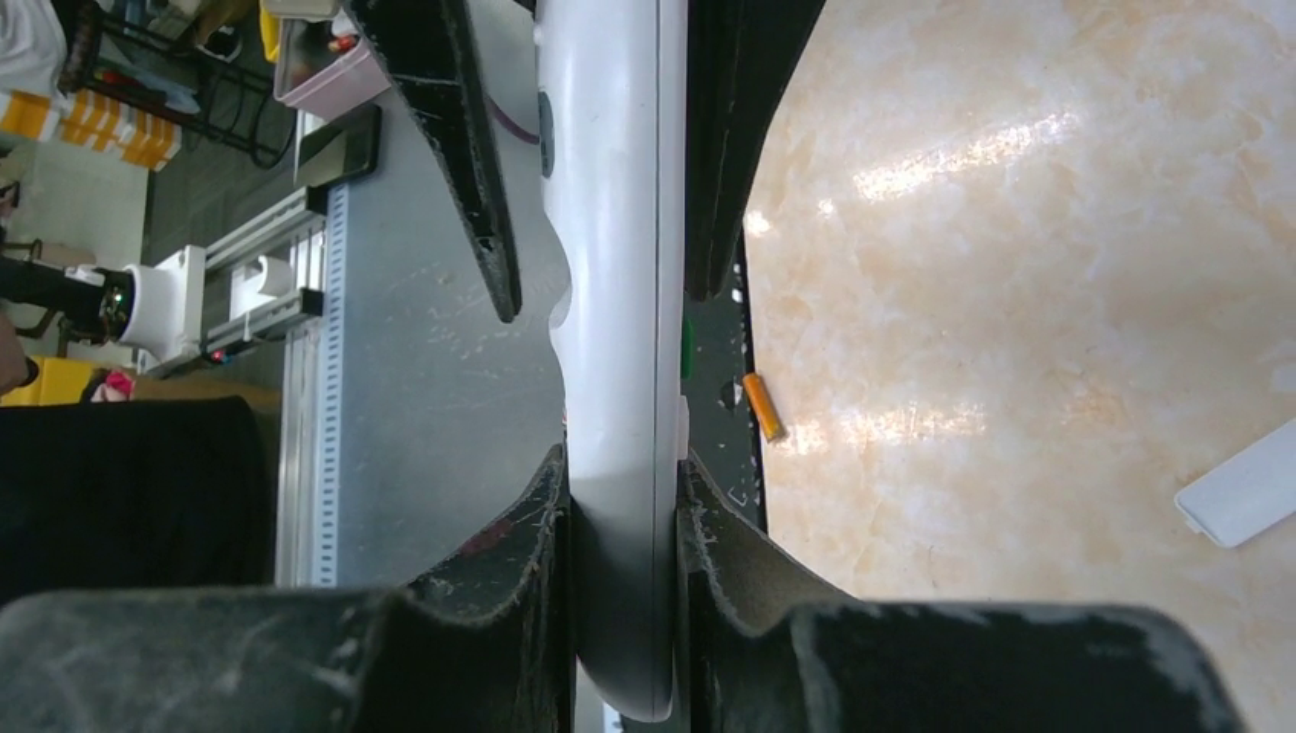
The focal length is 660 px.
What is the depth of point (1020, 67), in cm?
34.6
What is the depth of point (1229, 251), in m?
0.287
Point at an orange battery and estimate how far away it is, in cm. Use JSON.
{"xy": [754, 385], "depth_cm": 40.9}
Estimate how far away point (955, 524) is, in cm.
33.9
